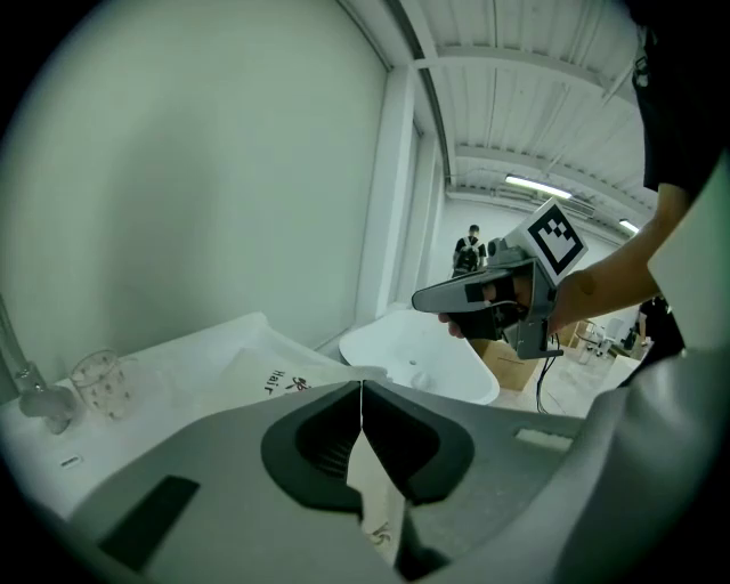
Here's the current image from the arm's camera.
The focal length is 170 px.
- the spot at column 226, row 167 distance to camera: 35 centimetres
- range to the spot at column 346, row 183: 85 centimetres
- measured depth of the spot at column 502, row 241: 17 centimetres
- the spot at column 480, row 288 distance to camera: 15 centimetres
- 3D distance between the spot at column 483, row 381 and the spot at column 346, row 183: 120 centimetres
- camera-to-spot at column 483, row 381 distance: 63 centimetres
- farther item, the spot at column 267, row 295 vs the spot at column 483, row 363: the spot at column 483, row 363
